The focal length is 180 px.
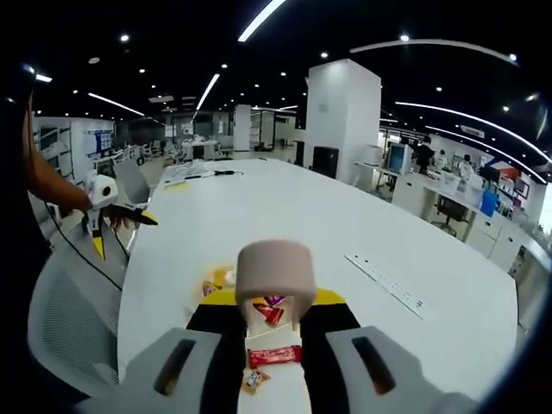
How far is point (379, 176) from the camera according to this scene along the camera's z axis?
11.117 feet

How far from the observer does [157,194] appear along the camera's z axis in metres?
0.846

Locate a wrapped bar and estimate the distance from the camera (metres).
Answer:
(274, 354), 0.212 metres

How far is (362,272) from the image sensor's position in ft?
1.342

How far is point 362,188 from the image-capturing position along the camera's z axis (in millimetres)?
3201

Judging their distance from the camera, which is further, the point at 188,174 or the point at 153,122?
the point at 153,122

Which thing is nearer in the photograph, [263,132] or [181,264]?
[181,264]

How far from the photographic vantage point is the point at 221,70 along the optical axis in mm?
3365

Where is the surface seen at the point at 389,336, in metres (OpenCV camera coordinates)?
(0.217, 0.240, 0.228)

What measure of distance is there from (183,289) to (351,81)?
3297 mm

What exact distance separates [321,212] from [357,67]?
10.101 feet

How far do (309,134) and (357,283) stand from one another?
11.180 feet

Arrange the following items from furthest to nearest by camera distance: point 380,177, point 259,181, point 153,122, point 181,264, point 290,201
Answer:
point 153,122 > point 380,177 > point 259,181 > point 290,201 > point 181,264

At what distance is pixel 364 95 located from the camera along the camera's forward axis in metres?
2.447

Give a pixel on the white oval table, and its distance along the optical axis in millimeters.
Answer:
(362,250), 497 millimeters

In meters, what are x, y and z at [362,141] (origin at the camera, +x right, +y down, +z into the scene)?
(1.574, -1.196, 2.812)

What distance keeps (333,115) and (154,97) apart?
5.823m

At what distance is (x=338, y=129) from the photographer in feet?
8.787

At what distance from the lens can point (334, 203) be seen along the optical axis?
0.837m
